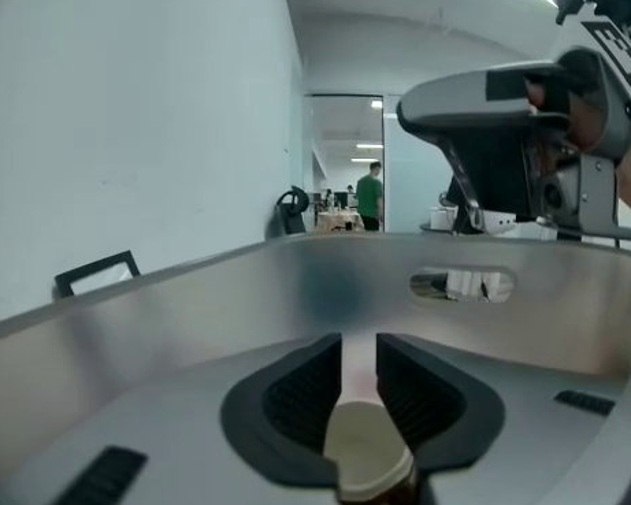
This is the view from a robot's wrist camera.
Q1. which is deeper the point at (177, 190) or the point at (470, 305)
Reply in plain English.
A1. In terms of distance to the camera, between the point at (177, 190) and the point at (470, 305) the larger belongs to the point at (177, 190).

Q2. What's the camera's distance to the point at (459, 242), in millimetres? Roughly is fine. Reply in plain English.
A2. From the viewpoint of this photo, the point at (459, 242) is 123 millimetres away.

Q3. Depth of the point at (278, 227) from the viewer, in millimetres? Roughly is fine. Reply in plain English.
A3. The photo places the point at (278, 227) at a depth of 1216 millimetres.

